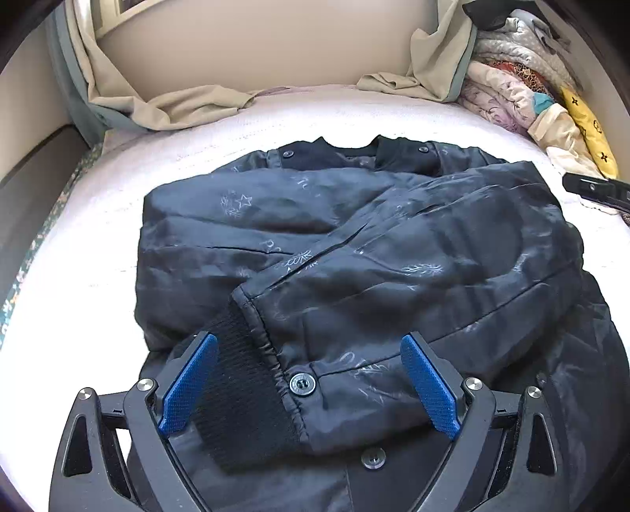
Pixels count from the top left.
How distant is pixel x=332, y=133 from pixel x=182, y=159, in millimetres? 296 millimetres
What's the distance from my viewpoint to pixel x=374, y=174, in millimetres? 228 millimetres
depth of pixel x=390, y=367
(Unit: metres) 0.117 metres
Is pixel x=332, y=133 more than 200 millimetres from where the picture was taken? yep
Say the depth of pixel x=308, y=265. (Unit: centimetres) 14.7 centimetres
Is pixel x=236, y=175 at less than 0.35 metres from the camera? yep
